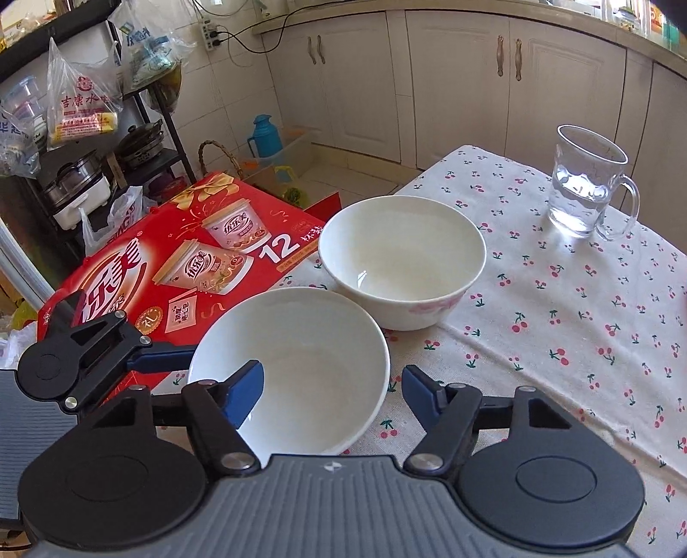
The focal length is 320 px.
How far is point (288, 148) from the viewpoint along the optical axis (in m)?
1.391

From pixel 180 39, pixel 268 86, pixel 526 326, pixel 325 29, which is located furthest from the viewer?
pixel 268 86

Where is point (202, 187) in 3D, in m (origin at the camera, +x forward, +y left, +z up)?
(0.483, 0.217, 0.179)

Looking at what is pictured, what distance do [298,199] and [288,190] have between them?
0.066 m

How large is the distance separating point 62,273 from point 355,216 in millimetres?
1185

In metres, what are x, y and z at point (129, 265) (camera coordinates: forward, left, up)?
(0.388, 0.288, 0.042)

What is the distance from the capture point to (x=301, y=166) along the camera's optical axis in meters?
1.537

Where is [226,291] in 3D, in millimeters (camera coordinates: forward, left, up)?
(315, 108, 3)

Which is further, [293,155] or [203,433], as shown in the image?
[293,155]

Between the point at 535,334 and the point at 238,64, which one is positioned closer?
the point at 535,334

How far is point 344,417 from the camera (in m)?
0.151

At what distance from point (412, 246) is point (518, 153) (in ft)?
3.141

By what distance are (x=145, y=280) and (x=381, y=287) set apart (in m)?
0.297

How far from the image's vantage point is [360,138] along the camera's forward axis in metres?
1.358

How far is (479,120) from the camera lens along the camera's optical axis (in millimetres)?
901

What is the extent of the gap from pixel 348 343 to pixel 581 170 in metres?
0.260

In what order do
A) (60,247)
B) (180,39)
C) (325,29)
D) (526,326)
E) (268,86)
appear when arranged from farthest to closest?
(268,86) > (325,29) > (60,247) > (180,39) > (526,326)

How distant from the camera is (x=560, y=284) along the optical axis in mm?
224

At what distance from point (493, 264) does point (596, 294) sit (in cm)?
10.4

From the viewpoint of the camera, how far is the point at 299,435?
0.151 metres

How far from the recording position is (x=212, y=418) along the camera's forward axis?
7.4 cm

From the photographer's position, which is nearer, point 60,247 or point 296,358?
point 296,358

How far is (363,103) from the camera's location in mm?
1200
